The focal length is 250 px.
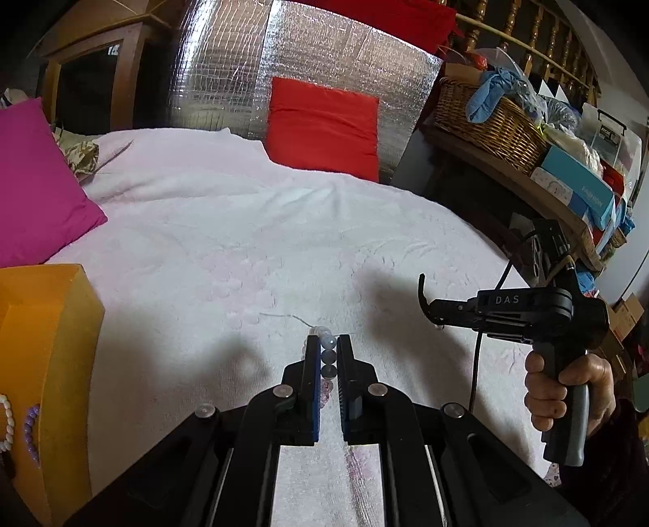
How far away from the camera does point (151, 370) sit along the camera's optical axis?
0.160 meters

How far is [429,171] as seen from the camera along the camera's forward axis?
42.35 inches

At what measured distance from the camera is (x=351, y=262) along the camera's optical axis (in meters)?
0.340

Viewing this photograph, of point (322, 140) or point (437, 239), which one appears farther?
point (322, 140)

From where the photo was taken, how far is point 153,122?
2.089 ft

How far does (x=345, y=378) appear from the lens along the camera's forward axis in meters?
0.086

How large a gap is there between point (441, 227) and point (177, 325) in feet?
1.946

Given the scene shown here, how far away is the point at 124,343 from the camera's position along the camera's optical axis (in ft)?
0.541

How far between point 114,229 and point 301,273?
29.8 cm

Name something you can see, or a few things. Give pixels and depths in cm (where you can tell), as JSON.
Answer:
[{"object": "white blanket", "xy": [243, 227], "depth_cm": 34.3}, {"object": "orange box", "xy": [45, 349]}, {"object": "red pillow", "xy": [325, 126], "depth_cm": 70.3}, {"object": "wicker basket", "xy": [487, 126], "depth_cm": 55.8}, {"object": "magenta pillow", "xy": [37, 183]}, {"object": "white bead bracelet", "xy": [9, 429]}]

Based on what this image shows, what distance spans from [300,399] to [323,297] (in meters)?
0.206

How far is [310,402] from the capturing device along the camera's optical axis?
0.248 ft

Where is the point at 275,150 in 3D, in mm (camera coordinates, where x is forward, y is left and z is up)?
(662, 144, 382)

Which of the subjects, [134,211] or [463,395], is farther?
[134,211]

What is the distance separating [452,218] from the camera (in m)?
0.683

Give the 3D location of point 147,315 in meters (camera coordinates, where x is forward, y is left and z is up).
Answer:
(0.195, 0.171, -0.036)

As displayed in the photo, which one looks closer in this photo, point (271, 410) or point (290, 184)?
point (271, 410)

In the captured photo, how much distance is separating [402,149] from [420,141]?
0.349 feet
